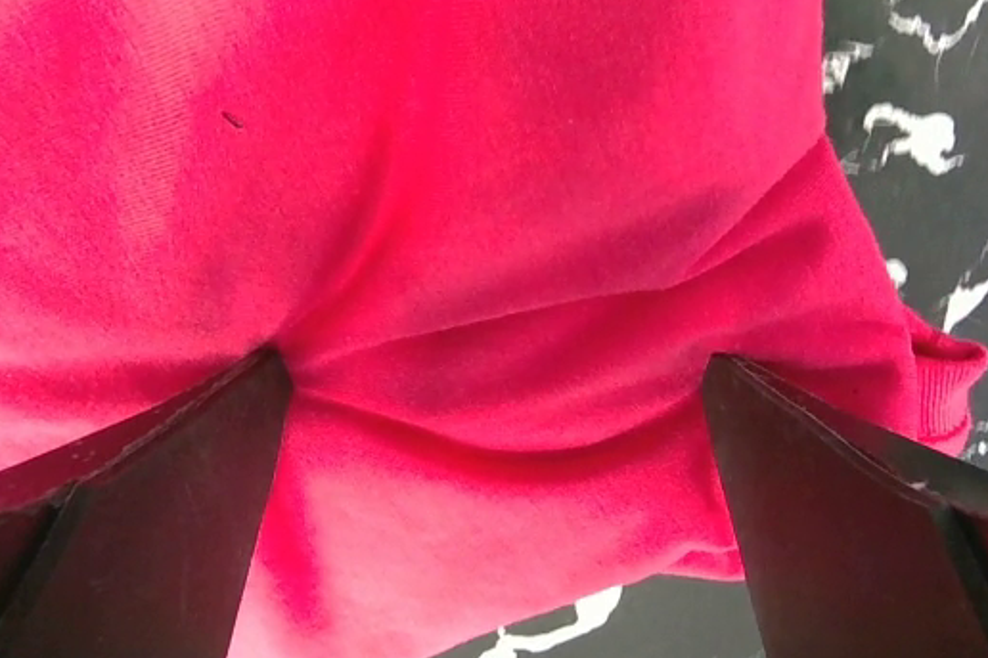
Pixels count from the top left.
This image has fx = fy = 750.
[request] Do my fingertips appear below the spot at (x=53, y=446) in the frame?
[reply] No.
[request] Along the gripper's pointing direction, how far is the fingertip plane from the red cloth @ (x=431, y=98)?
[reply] 14 mm more.
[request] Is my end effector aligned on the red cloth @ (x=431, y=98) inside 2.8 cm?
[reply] No
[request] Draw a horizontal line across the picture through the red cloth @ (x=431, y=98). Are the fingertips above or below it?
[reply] The fingertips appear below the red cloth @ (x=431, y=98) in the picture.
